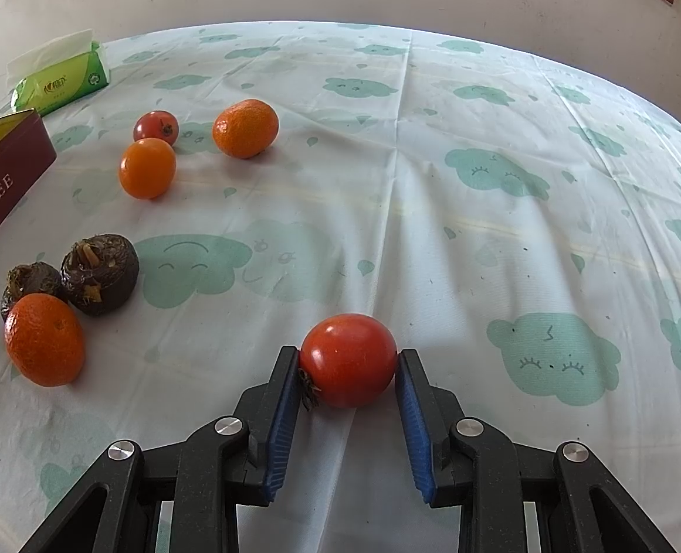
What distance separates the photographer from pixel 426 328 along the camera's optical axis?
0.457 ft

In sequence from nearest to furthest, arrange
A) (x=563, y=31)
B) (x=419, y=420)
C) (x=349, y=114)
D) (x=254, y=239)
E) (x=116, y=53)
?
1. (x=419, y=420)
2. (x=254, y=239)
3. (x=349, y=114)
4. (x=116, y=53)
5. (x=563, y=31)

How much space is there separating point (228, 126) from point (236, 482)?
0.188 meters

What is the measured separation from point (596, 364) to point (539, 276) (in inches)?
2.03

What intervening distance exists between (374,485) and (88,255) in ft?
0.474

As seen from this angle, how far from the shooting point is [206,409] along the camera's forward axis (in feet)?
0.387

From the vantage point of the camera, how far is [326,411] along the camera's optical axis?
11.9 centimetres

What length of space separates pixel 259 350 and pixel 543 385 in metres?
0.113

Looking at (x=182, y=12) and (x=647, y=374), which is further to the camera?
(x=182, y=12)

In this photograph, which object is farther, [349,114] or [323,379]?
[349,114]

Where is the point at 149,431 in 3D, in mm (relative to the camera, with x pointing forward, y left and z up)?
(111, 70, -57)

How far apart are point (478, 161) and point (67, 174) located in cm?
30.1

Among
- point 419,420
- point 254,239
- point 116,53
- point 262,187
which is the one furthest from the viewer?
point 116,53

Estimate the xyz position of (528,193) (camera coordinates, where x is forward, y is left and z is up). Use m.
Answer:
(0.195, -0.115, 0.050)

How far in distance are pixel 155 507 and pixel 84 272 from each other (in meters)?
0.107

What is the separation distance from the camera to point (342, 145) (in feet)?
0.721

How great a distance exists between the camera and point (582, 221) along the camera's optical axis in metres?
0.183

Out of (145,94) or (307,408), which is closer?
(307,408)

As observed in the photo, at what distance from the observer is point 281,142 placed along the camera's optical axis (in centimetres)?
22.2

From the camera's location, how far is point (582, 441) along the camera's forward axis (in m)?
0.106

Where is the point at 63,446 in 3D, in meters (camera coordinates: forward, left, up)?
(0.101, 0.111, -0.069)

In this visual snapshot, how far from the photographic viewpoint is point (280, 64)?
1.065 feet

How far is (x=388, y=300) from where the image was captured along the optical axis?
147 mm
